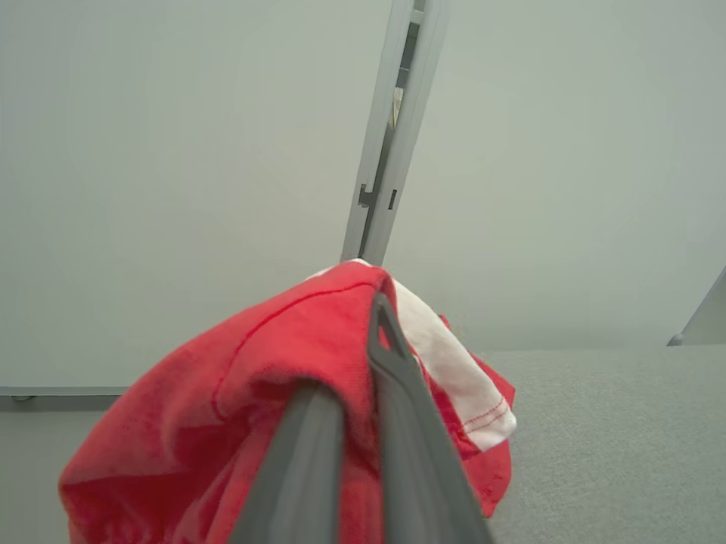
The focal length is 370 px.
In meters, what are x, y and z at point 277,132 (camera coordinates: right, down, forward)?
(-0.126, -0.207, 0.543)

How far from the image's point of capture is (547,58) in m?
0.60

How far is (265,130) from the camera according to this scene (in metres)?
0.54

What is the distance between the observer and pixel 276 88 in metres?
0.52

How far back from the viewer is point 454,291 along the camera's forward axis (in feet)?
2.54

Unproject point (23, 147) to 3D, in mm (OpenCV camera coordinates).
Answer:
(-448, -165, 453)

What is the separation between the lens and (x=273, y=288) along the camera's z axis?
654 millimetres

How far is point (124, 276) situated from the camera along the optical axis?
56.8cm

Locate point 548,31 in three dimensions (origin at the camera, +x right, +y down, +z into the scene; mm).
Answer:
(292, -379, 579)

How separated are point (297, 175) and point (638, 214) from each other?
73.7 cm

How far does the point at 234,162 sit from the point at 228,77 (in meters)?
0.12

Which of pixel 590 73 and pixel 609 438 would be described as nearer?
pixel 609 438

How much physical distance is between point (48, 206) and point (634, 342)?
1.32 metres

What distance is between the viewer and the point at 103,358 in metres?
0.62

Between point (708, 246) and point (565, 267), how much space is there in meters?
0.43

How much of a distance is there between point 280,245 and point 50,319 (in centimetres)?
38.8

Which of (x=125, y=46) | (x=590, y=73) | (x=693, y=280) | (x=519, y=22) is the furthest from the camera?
(x=693, y=280)

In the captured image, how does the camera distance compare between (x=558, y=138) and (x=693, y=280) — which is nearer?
(x=558, y=138)

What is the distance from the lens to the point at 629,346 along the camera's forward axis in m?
1.02

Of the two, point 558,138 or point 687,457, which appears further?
point 558,138

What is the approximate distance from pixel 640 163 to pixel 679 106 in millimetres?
121

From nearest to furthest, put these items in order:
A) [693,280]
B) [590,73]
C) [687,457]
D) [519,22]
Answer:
[687,457]
[519,22]
[590,73]
[693,280]

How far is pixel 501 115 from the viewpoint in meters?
0.63
